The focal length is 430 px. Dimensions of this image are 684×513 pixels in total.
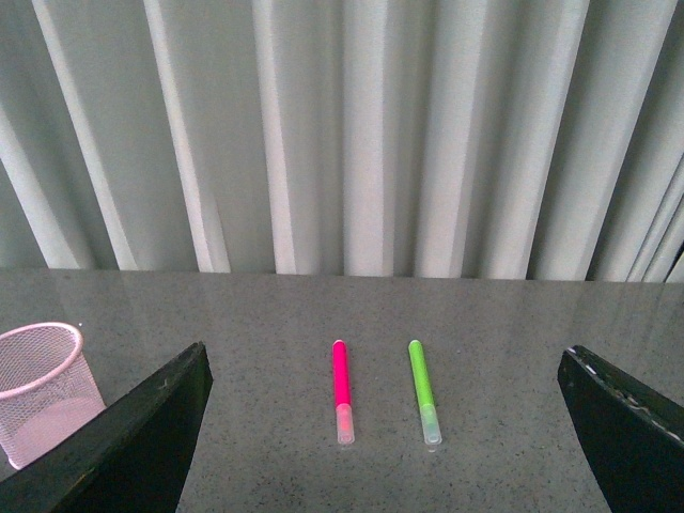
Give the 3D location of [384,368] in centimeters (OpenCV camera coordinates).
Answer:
(4.7, 12.0, 47.9)

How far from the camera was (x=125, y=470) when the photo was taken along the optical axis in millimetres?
69

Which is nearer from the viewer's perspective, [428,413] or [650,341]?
[428,413]

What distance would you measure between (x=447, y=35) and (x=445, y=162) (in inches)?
5.94

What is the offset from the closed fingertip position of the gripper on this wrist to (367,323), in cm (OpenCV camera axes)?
(2.4, 5.8, 45.6)

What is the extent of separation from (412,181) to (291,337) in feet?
0.922

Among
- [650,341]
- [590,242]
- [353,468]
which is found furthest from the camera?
[590,242]

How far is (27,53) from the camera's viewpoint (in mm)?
543

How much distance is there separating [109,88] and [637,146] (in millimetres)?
693

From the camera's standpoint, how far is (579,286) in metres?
0.633

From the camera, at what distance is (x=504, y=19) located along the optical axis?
0.491m

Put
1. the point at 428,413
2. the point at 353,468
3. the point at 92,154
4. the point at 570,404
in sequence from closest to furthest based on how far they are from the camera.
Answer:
the point at 570,404, the point at 353,468, the point at 428,413, the point at 92,154

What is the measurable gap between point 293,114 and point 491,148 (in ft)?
0.896

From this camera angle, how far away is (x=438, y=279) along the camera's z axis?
65.6 cm

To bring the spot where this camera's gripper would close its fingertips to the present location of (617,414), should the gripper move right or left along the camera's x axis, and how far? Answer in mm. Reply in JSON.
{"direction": "right", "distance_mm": 44}

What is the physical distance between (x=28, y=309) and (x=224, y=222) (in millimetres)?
294

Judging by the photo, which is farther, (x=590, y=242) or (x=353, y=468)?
(x=590, y=242)

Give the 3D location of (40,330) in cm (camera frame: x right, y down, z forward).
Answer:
(-26.2, 6.0, 36.4)

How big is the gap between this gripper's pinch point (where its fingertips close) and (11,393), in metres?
0.318

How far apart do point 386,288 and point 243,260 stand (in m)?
0.237

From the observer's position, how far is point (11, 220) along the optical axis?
677 millimetres

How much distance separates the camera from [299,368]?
0.480 meters

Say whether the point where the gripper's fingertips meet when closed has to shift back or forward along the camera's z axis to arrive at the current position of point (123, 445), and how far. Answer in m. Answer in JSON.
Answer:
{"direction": "back", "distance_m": 0.033}

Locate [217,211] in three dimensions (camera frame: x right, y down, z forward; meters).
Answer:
(-0.186, -0.075, 0.631)

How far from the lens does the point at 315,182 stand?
61.4cm

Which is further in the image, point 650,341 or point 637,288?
point 637,288

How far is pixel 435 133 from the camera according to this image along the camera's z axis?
0.558 m
